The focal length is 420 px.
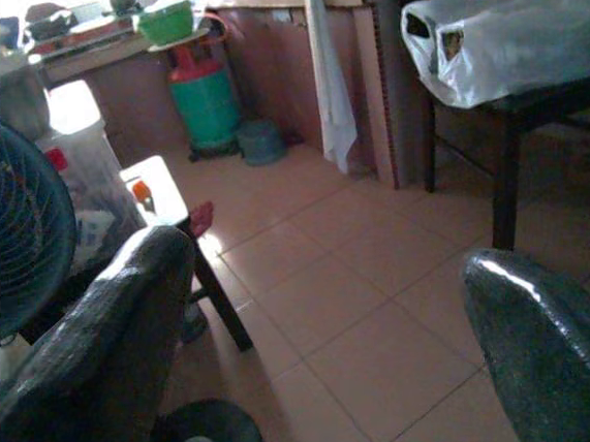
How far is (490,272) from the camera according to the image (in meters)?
0.09

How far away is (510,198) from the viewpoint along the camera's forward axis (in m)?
0.99

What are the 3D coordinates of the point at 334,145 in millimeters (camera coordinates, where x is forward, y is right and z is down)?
(1523, 142, -274)

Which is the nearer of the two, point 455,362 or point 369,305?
point 455,362

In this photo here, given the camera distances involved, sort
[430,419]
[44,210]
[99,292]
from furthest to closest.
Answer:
[430,419], [44,210], [99,292]

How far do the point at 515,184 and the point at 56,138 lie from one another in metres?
0.94

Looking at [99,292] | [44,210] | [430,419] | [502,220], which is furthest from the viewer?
[502,220]

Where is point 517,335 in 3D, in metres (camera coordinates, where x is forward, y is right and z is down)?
(0.077, 0.041, 0.021)

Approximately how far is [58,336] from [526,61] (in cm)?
101.7

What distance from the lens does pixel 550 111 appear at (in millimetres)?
888

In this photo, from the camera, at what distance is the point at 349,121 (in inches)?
57.83

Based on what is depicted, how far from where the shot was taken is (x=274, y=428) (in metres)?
0.88

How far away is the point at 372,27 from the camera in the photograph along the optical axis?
1.18m

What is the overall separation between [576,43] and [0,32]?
1120 millimetres

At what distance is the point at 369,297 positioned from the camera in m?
1.09

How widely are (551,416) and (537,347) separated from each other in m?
0.01

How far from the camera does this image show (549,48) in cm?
85.9

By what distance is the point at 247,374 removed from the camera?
100.2 centimetres

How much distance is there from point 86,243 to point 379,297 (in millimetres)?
696

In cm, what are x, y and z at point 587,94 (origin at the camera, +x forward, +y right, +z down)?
(89.9, 63.0, -27.3)

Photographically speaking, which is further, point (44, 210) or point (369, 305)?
point (369, 305)

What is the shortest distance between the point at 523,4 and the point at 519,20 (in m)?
0.08
